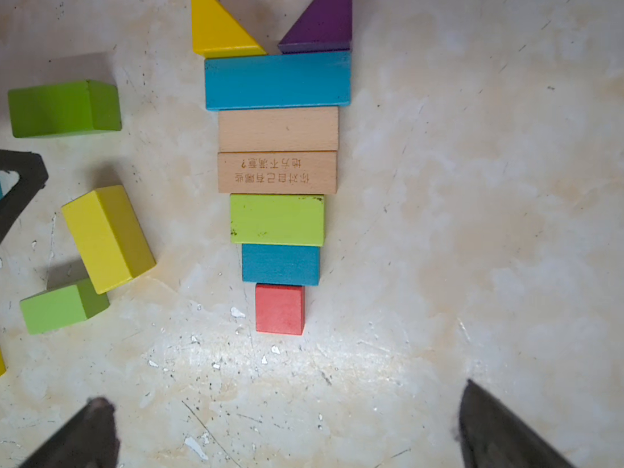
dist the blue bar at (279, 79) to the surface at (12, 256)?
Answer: 24.7 cm
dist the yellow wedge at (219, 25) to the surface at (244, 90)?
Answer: 3.6 cm
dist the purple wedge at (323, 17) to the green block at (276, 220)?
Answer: 11.2 cm
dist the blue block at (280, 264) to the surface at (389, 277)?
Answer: 7.0 cm
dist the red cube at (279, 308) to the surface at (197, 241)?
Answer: 7.3 cm
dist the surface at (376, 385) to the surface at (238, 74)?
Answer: 20.8 cm
